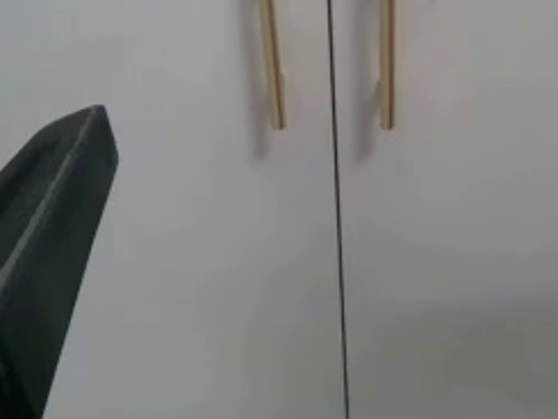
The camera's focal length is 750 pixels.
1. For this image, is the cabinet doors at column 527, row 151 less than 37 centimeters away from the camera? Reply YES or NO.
NO
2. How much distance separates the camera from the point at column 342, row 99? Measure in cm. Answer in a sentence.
The point at column 342, row 99 appears at a camera distance of 57.4 centimeters.
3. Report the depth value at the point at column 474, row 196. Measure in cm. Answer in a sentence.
From where the picture was taken, the point at column 474, row 196 is about 62.2 centimeters away.
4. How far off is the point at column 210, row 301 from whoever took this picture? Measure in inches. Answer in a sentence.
The point at column 210, row 301 has a depth from the camera of 28.6 inches.
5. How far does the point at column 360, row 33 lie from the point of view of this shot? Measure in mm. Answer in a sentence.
Seen from the camera, the point at column 360, row 33 lies at a depth of 537 millimeters.
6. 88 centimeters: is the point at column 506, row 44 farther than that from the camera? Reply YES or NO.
NO
